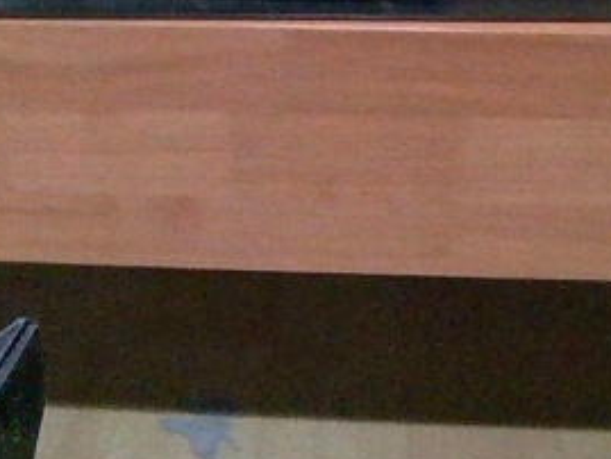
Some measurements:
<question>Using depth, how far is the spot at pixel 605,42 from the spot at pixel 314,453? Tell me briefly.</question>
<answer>roughly 438 millimeters</answer>
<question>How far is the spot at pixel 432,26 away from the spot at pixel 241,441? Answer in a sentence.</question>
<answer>It's about 433 millimeters.</answer>
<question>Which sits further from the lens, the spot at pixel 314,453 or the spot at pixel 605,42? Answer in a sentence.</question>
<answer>The spot at pixel 314,453, it's more distant.</answer>
